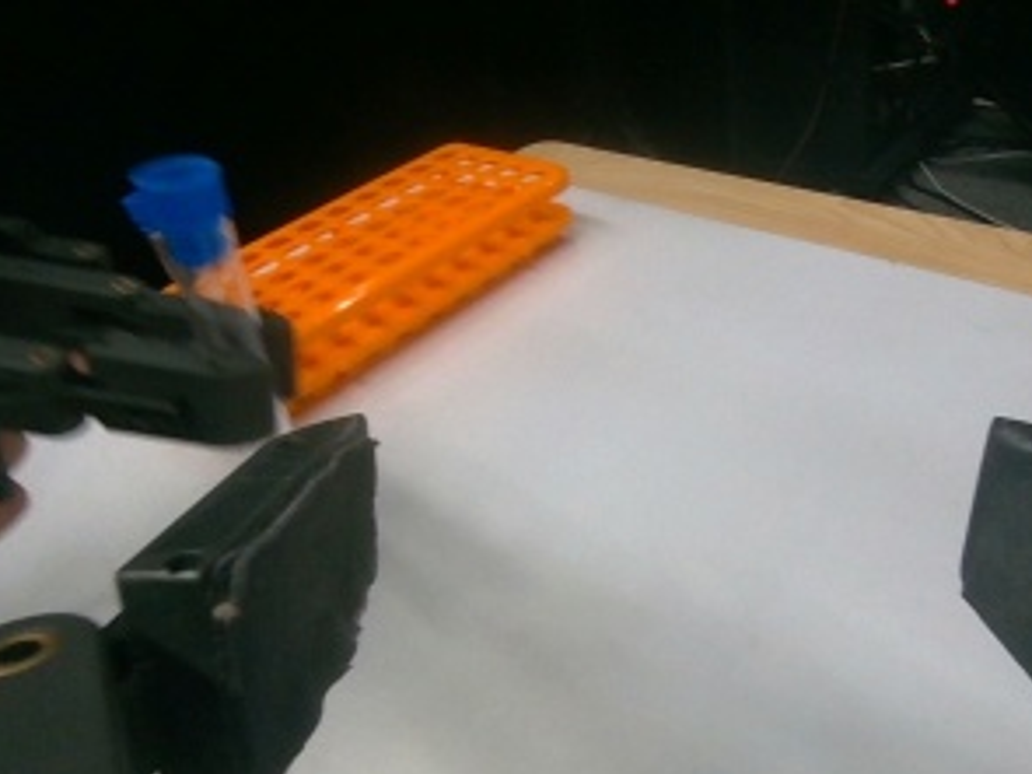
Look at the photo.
What would you say the width of the blue cap is?
Answer: Looks like 1.7 cm.
How far would I have to move to get from the orange rack at 390,253 to the blue cap at 180,208 in a straight line?
Answer: approx 27.9 cm
Out of the orange rack and the blue cap, which is closer in?
Answer: I'd say the blue cap.
